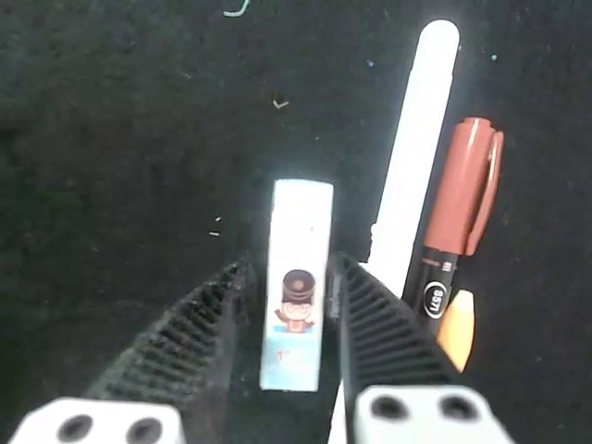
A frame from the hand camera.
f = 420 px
(1) Would you mind estimating how wide the eraser at (302,203) is (centimetres)?
Solution: 1.6 centimetres
(2) I'd like the real length of the eraser at (302,203), please. I need it in centimetres.
Solution: 6.0 centimetres
(3) For the log: distance between the eraser at (302,203) and the pencil at (457,330) (centimetres)?
Solution: 6.7 centimetres
(4) How much distance separates the camera from the eraser at (302,203) (centimetres)?
Solution: 11.5 centimetres
